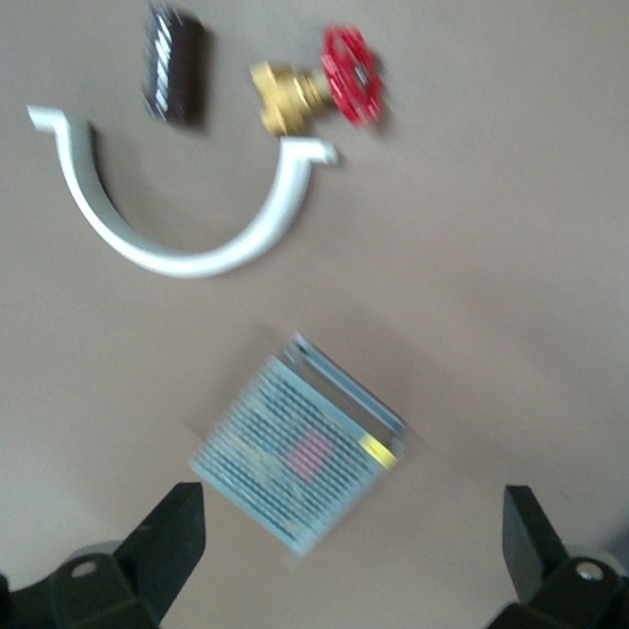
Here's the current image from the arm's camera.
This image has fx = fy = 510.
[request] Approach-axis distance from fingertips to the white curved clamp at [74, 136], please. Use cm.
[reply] The white curved clamp at [74, 136] is 18.0 cm ahead.
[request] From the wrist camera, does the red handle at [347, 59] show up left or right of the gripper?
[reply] I'm going with left.
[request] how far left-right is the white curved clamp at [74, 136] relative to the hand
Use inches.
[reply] It's 7.6 in to the left.
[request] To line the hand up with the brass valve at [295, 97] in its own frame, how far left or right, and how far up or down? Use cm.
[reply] To line the gripper up with the brass valve at [295, 97] in its own frame, it should move 4.2 cm to the left and 17.9 cm up.
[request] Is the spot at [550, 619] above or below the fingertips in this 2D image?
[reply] In the 2D image, the spot at [550, 619] is below the fingertips.
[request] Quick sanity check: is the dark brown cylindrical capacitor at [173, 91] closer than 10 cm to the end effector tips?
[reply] no
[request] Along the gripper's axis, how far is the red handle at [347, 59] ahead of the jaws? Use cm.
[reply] 12.4 cm ahead.
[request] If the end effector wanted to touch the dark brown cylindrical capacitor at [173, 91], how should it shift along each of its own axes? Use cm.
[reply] The fingertips will meet the dark brown cylindrical capacitor at [173, 91] after a gripper-frame move of 11.9 cm to the left, 18.8 cm up and 15.9 cm forward.
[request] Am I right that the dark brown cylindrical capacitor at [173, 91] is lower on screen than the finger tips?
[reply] No.
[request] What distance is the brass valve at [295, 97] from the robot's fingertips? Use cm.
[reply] About 23.3 cm.
